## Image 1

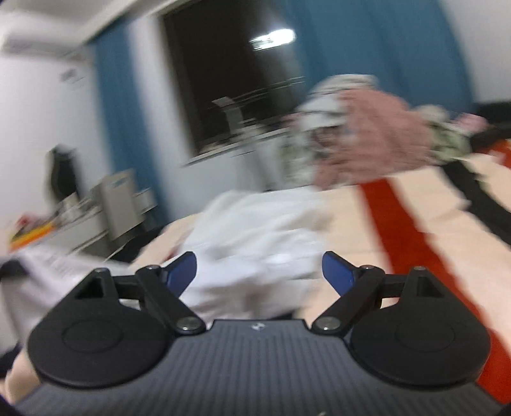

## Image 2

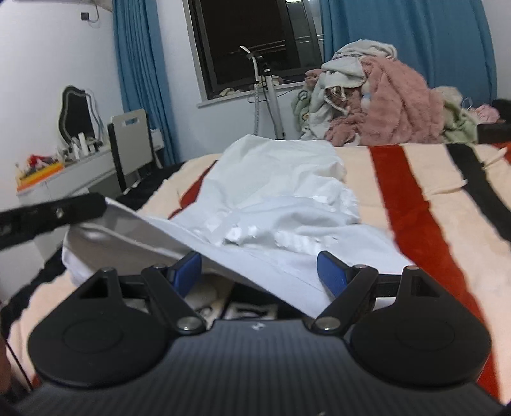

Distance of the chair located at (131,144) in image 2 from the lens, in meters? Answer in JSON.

{"value_m": 1.20}

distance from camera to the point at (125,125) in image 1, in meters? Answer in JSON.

{"value_m": 1.65}

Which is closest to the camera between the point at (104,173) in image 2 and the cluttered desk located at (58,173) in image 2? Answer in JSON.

{"value": "cluttered desk located at (58,173) in image 2"}

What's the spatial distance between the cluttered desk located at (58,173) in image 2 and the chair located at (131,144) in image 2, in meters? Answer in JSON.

{"value_m": 0.47}

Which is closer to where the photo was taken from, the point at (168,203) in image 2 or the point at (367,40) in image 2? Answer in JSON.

{"value": "point at (168,203) in image 2"}

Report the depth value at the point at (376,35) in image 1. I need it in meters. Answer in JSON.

{"value_m": 1.20}

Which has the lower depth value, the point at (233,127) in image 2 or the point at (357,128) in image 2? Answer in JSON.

{"value": "point at (357,128) in image 2"}

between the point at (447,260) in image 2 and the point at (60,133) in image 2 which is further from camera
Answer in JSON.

{"value": "point at (60,133) in image 2"}

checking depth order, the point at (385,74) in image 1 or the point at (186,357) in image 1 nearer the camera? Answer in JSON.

{"value": "point at (186,357) in image 1"}

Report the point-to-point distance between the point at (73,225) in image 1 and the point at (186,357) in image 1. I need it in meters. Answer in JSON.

{"value_m": 1.38}

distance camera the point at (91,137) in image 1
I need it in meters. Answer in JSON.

{"value_m": 1.59}

